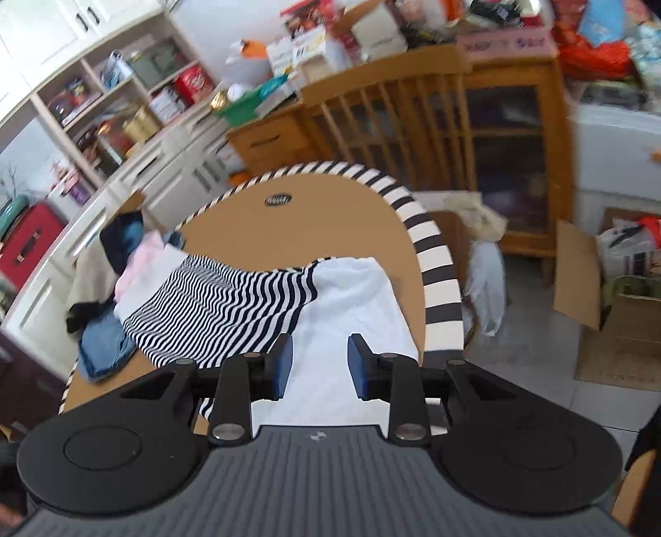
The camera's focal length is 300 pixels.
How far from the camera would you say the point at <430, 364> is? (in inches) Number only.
8.9
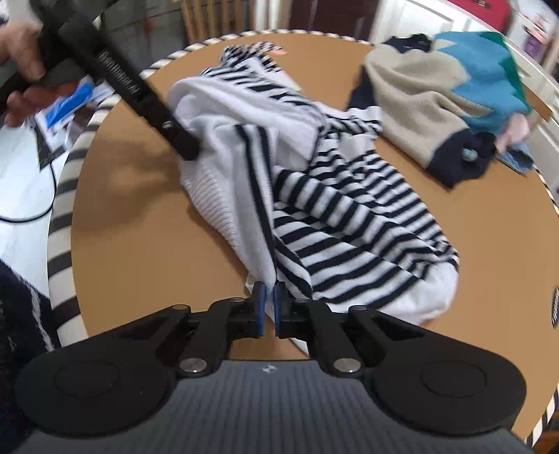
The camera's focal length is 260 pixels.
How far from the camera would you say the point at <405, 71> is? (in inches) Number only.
12.8
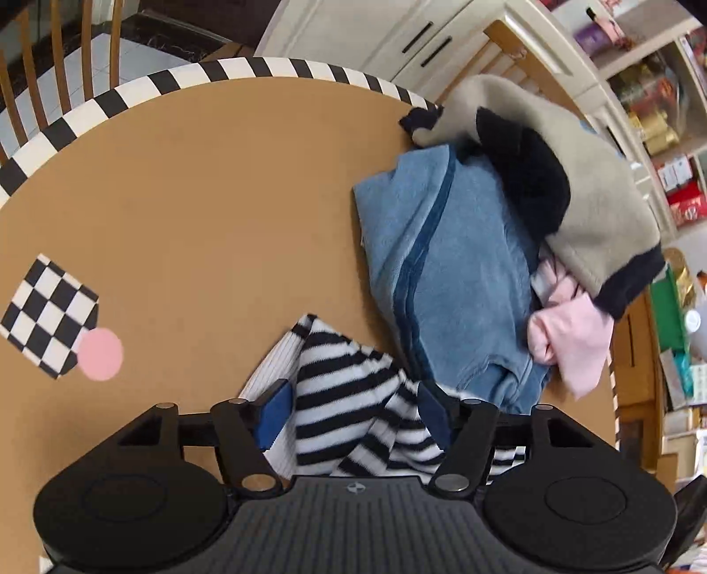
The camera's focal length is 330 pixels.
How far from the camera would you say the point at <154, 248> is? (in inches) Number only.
5.9
